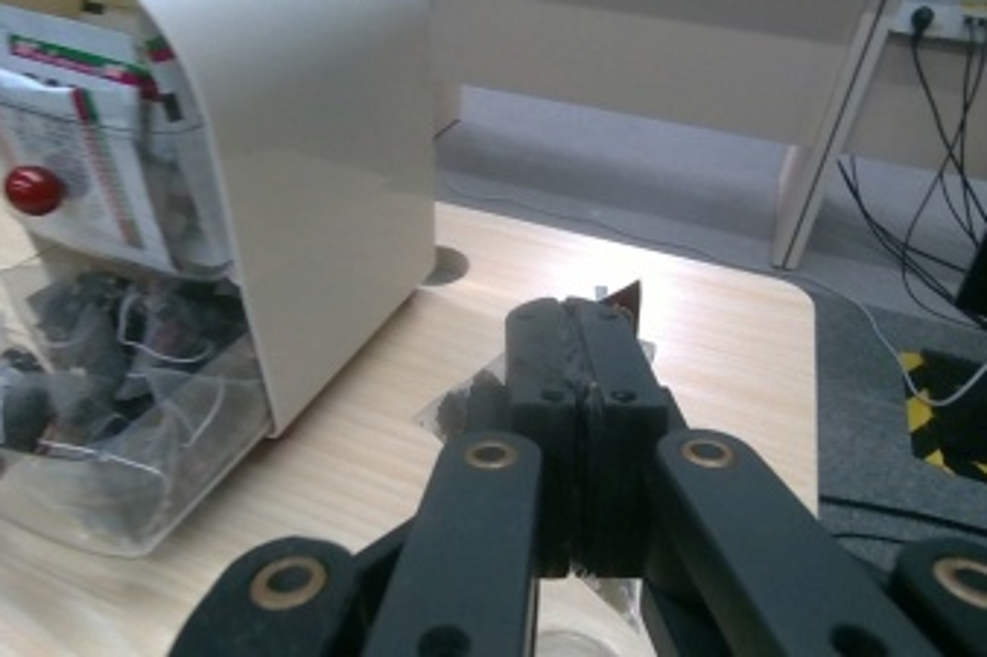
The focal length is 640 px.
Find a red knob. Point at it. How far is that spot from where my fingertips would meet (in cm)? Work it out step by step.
Where the fingertips would meet: pixel (551, 343), depth ≈ 11.2 cm
Red knob: pixel (30, 182), depth ≈ 21.5 cm
Ahead = object depth − fingertip depth = 21.5 − 11.2 = 10.3 cm
Right of the fingertips ≈ -17.0 cm
Down from the fingertips ≈ -4.9 cm
Total distance = √(ahead² + right² + down²) = √(10.3² + (-17.0)² + (-4.9)²) = 20.5 cm
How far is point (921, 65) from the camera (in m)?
1.26
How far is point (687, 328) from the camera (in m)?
0.40
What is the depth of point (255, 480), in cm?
29.2
